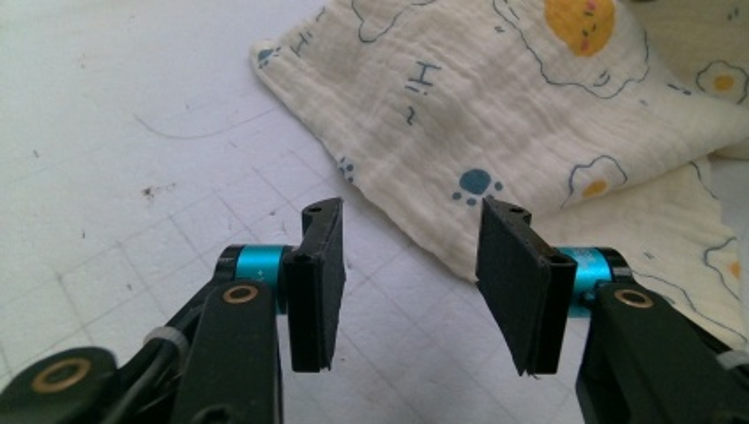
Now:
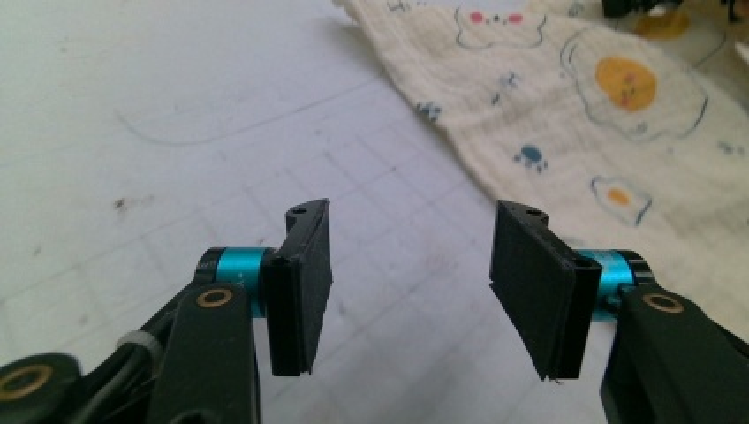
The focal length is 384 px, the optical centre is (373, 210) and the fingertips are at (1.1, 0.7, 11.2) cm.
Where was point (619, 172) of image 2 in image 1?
[599, 149]
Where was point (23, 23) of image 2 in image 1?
[46, 47]
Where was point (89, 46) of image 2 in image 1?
[104, 61]
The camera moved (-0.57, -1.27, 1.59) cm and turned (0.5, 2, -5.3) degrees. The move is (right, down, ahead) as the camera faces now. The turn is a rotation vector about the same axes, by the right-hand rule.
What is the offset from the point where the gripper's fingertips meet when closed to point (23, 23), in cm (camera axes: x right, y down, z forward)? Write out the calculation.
Match in image 1: (46, 47)
Lens distortion: small, but the parallax is too slight for a reliable depth
Estimated depth: about 19.7 cm
Right of the camera = (x - centre x) * depth / focal length = (23 - 373) * 19.7 / 384 = -18.0 cm
Down from the camera = (y - centre y) * depth / focal length = (23 - 210) * 19.7 / 384 = -9.6 cm
Offset = (right, down, depth) - fingertips = (-18.0, -9.6, 19.7) - (1.1, 0.7, 11.2) = (-19.1, -10.3, 8.5) cm
Between the fingers? no
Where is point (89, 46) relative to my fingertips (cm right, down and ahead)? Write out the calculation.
Match in image 1: (104, 61)
Lens distortion: small
Corrected for the turn = (104, 61) rotated by (-0.5, -2, 5.3) degrees = (100, 36)
Parallax in x = 100 - 89 = 11 px
Pixels from centre = 100 - 373 = -273 px
Depth = (focal length * move right - pixels from centre * move ahead) / parallax = (384 * (-0.57) - (-273) * 1.59) / 11 = (-218.88 - (-434.07)) / 11 = 215.19 / 11 = 19.6 cm
Right of the camera: about -14.7 cm
Down from the camera: about -8.4 cm
Offset = (right, down, depth) - fingertips = (-14.7, -8.4, 19.6) - (1.1, 0.7, 11.2) = (-15.8, -9.1, 8.4) cm
Between the fingers? no
